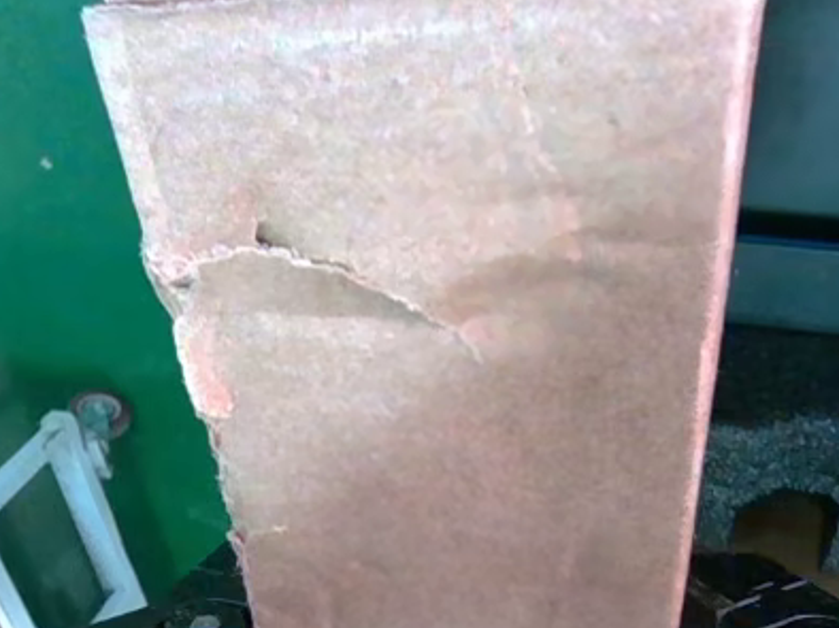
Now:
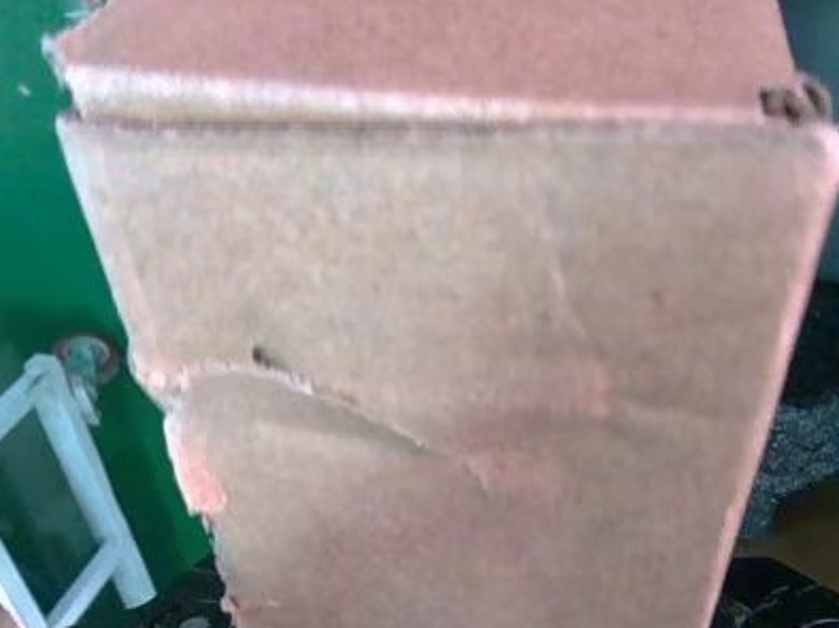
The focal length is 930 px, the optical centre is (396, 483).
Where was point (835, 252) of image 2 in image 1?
[776, 301]
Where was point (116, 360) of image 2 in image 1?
[127, 416]
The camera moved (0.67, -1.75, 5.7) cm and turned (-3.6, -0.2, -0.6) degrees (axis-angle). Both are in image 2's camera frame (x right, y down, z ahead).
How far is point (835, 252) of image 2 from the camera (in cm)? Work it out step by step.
In image 1: (776, 301)
Lens distortion: small
Corrected for the turn = (776, 301) rotated by (3.6, 0.2, 0.6) degrees = (788, 243)
Parallax in x = 788 − 835 = -47 px
Pixels from centre = 788 − 396 = 392 px
Depth = (focal length × move right − pixels from centre × move ahead) / parallax = (930 × 0.67 − 392 × 5.7) / (-47) = (623.1 − 2234.4) / (-47) = -1611.3 / (-47) = 34.3 cm
